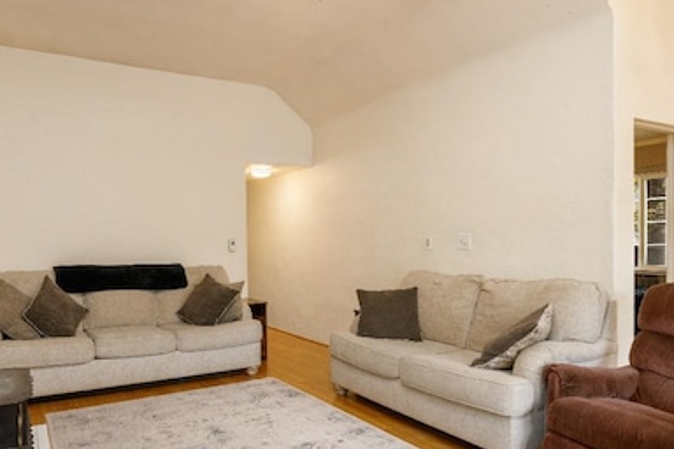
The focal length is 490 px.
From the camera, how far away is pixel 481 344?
3.61 metres

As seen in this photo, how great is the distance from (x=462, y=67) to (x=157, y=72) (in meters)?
2.95

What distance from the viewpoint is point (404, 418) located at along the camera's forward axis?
138 inches

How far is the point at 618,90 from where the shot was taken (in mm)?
3360

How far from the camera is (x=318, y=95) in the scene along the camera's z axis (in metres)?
5.41

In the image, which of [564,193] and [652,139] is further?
[652,139]

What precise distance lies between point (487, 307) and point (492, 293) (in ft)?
0.36

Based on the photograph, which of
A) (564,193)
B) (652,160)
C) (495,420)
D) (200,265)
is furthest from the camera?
(652,160)

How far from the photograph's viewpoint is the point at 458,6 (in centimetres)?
371

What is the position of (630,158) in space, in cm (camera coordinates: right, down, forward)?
(180, -40, 344)

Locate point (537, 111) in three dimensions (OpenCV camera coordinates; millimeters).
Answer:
(1352, -772, 3722)

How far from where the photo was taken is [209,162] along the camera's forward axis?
5271 mm

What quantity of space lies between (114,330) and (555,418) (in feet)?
10.7

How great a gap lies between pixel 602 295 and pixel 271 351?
328cm

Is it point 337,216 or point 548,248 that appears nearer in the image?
point 548,248

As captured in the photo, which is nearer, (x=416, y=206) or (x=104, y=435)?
(x=104, y=435)

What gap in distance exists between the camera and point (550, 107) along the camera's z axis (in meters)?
3.66

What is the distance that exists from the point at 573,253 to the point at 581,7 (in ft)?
5.03

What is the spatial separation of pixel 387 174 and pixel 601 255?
6.85 ft

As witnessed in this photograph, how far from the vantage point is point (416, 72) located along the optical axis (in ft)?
14.8

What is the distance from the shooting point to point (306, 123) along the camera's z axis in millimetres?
6003

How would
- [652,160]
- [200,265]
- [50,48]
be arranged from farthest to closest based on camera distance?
[652,160], [200,265], [50,48]

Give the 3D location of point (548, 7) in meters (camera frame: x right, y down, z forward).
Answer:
(1.31, -1.37, 3.48)
